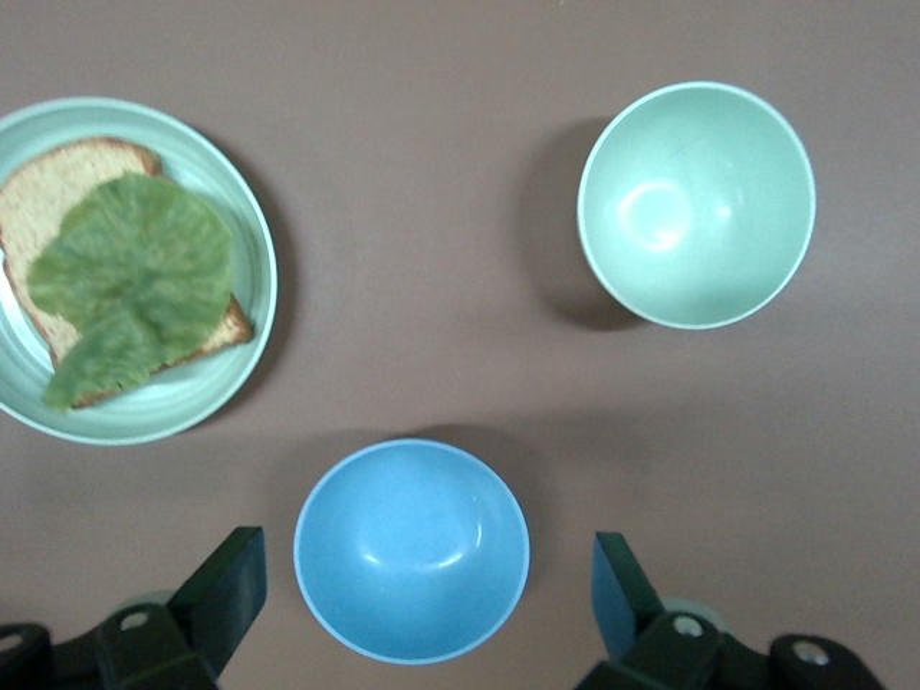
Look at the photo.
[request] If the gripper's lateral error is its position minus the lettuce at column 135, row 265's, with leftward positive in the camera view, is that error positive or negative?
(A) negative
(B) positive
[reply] (A) negative
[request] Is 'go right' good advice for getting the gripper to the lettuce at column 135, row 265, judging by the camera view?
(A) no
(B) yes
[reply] (A) no
